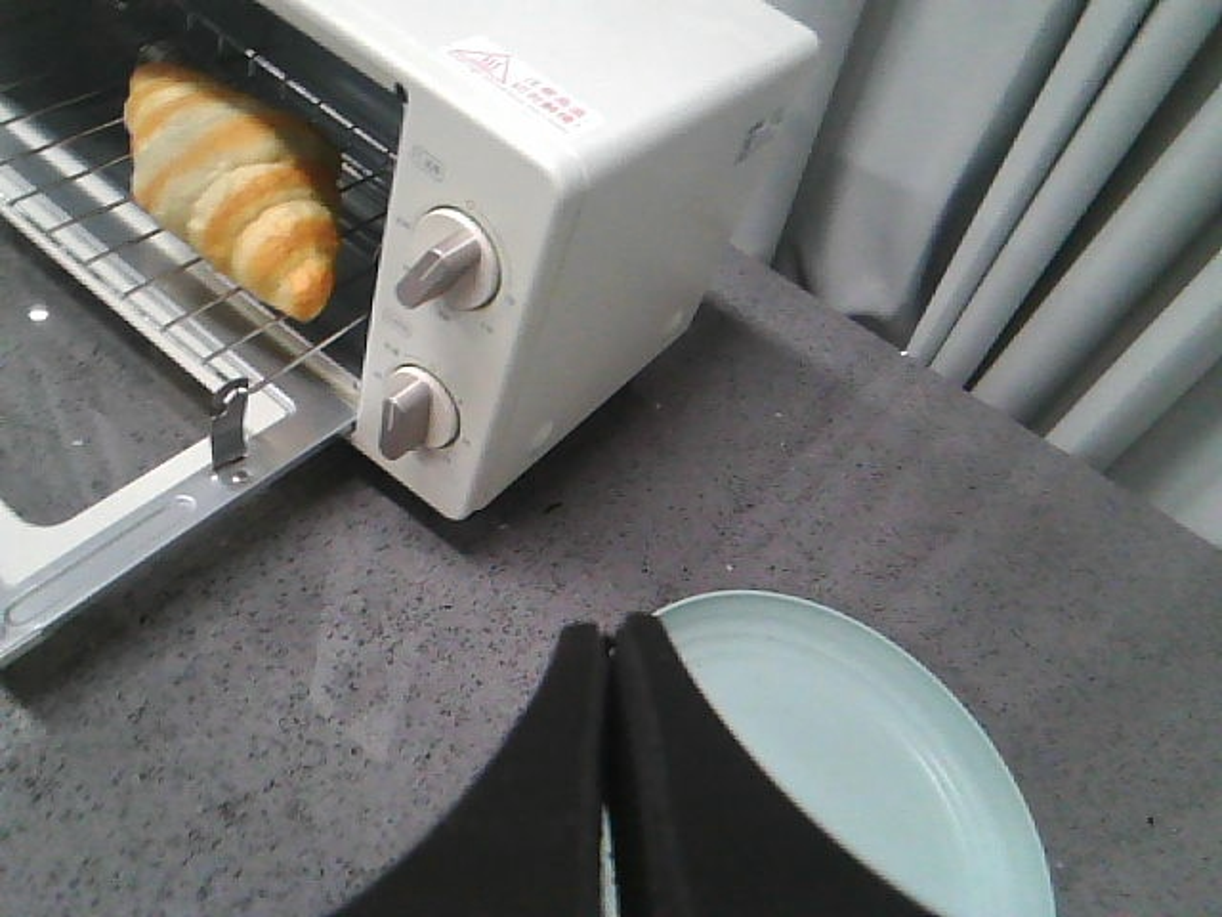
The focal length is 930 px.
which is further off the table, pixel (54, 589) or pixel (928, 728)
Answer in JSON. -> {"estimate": "pixel (54, 589)"}
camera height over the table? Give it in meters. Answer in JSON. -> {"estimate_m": 0.348}
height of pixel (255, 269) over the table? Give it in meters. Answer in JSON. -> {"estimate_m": 0.097}
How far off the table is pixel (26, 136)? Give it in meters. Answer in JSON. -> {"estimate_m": 0.042}
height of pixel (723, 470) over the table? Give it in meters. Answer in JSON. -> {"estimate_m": 0.000}
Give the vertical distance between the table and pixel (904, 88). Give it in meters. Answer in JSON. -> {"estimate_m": 0.138}
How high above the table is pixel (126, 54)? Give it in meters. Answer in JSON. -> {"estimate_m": 0.053}
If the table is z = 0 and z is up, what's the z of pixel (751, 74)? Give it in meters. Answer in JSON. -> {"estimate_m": 0.204}
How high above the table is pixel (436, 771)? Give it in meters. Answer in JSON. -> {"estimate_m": 0.000}
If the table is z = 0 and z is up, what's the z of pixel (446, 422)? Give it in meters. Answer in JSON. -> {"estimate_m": 0.082}
